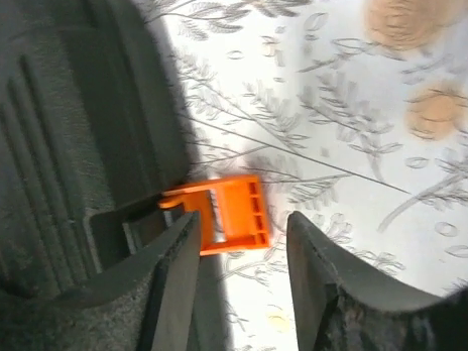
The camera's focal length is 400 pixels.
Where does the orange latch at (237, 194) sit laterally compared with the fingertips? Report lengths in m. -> left by 0.003 m
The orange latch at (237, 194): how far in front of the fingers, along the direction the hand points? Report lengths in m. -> 0.034 m
